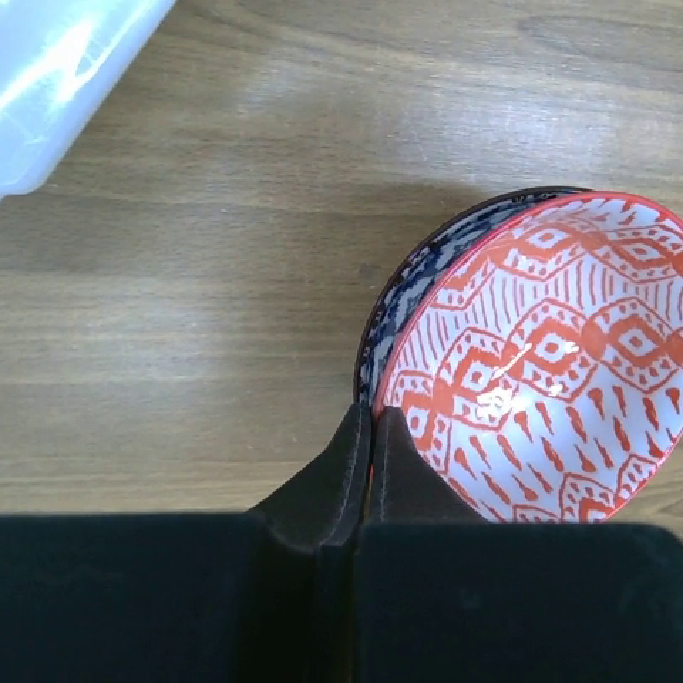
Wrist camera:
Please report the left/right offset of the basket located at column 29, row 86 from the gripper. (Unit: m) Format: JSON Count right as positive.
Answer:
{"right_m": -0.053}
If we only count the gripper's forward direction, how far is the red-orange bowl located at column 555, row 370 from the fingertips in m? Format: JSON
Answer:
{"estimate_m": 0.042}
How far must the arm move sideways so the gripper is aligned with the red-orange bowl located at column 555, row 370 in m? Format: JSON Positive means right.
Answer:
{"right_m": 0.062}
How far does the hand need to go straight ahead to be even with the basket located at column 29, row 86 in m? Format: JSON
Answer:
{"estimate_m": 0.007}
